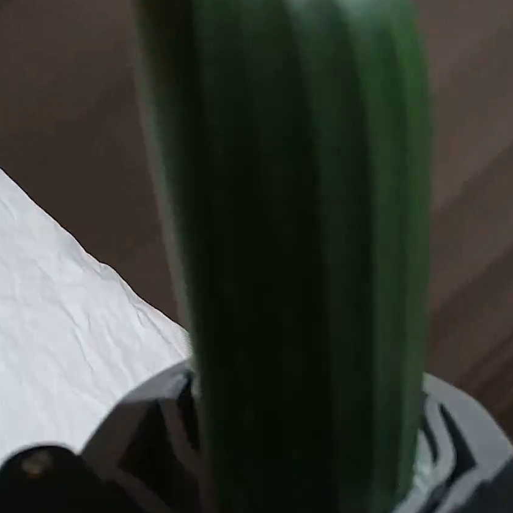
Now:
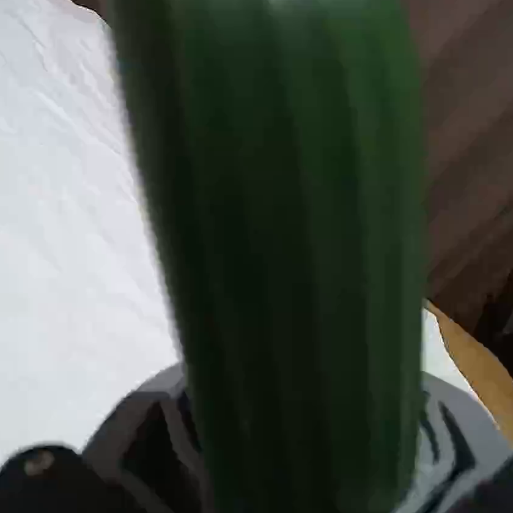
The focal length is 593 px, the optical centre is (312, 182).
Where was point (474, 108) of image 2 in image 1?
[437, 286]
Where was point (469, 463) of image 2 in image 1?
on the gripper
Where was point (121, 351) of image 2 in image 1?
out of view
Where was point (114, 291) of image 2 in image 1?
out of view
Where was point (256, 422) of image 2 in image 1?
on the gripper
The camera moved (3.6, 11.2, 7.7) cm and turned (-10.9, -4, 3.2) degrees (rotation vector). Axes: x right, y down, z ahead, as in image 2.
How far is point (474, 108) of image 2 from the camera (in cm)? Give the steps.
Same point in image 1: (437, 286)
Lens distortion: small
With the camera's turn undone = (437, 286) rotated by (10.9, 4, -3.2) degrees = (481, 165)
Disparity in y = 165 − 108 = 57 px
Pixels from centre = 165 − 182 = -17 px
Depth = (focal length × move down − pixels from centre × move ahead) / disparity = (593 × 11.2 − (-17) × 7.7) / 57 = (6641.6 − (-130.9)) / 57 = 6772.5 / 57 = 118.8 cm
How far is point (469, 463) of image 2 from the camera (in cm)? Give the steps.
Same point in image 1: it moves with the camera, so can't triangulate
Depth ≈ 8.3 cm
